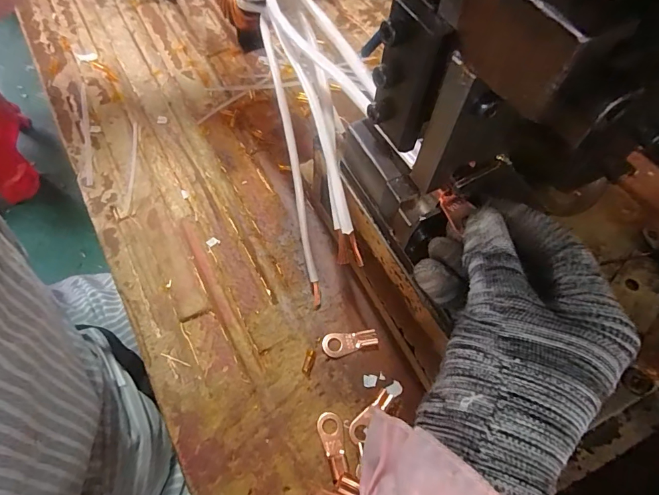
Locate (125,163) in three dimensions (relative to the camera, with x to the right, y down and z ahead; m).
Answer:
(-0.200, -0.082, 0.377)

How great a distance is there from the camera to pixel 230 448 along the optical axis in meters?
0.27

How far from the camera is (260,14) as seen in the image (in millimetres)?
302

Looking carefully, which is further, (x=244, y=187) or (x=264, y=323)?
(x=244, y=187)

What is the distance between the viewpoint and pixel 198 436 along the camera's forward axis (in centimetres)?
27.2

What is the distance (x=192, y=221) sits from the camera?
0.35 metres

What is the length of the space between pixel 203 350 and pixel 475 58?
26.1cm

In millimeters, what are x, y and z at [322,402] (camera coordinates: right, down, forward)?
(-6, 112, 288)

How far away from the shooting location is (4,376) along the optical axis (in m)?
0.18

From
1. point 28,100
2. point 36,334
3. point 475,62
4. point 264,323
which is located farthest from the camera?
point 28,100

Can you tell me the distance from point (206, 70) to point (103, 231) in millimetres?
222

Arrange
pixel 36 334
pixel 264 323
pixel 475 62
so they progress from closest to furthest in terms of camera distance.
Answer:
1. pixel 475 62
2. pixel 36 334
3. pixel 264 323

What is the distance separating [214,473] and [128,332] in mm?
201

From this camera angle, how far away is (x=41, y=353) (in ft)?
0.71

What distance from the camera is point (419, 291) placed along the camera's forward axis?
243 millimetres

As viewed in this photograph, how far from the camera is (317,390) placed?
0.29 meters

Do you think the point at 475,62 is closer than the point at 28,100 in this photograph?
Yes

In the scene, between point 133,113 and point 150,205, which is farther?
point 133,113

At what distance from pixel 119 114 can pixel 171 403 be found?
0.30 m

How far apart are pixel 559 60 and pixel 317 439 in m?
0.26

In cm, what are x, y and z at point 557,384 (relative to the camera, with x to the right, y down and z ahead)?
(7.8, 4.8, 14.6)

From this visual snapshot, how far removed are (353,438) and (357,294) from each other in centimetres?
10.6

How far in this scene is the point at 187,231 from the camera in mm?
347
